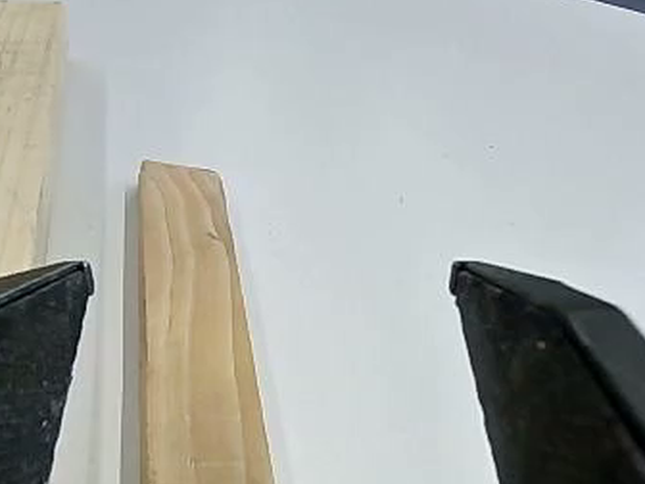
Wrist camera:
Q: Is the point at 513,47 more remote from the camera than the slim crossbar at 200,321?
(a) No
(b) Yes
A: b
Q: Is the point at 43,141 more remote from the camera than the point at 50,321?
(a) No
(b) Yes
A: b
Q: Is the point at 154,264 more remote from the camera than the point at 480,87?
(a) No
(b) Yes
A: a
Q: Is the point at 394,6 more remote from the camera than the point at 81,106?
(a) Yes
(b) No
A: a
